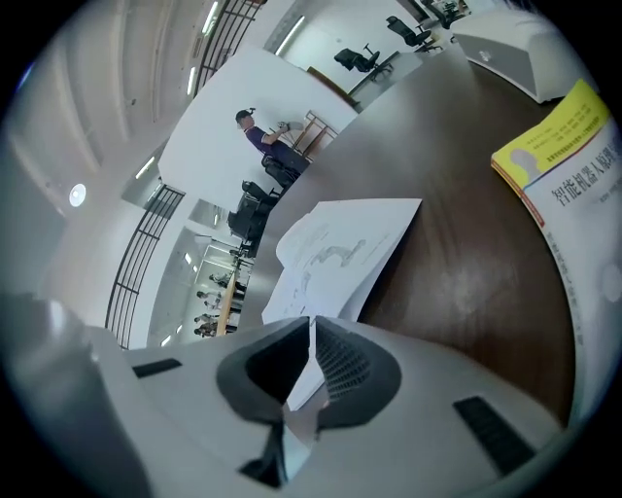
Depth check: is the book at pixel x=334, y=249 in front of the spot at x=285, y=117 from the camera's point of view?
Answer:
Yes.
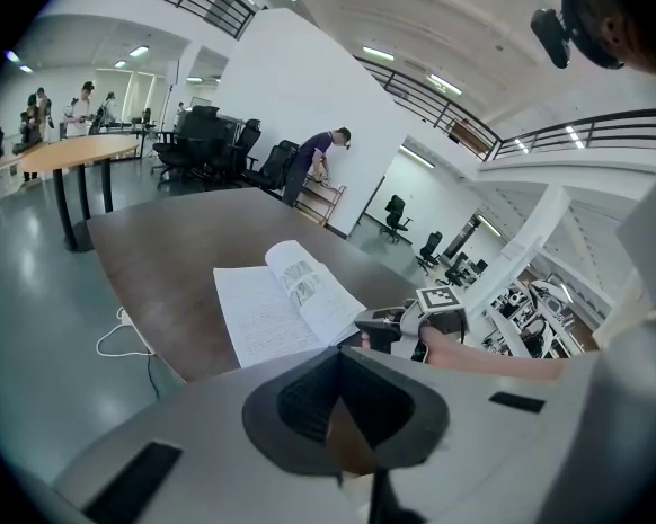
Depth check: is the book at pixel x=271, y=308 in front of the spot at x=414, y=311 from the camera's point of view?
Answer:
No.
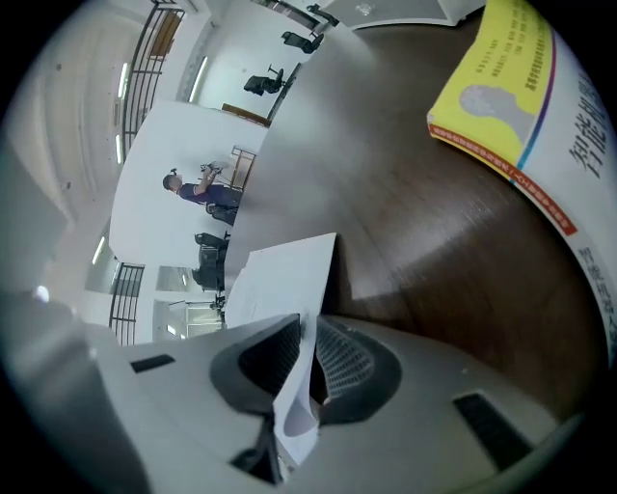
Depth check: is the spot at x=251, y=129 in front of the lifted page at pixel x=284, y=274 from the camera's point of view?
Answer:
No.
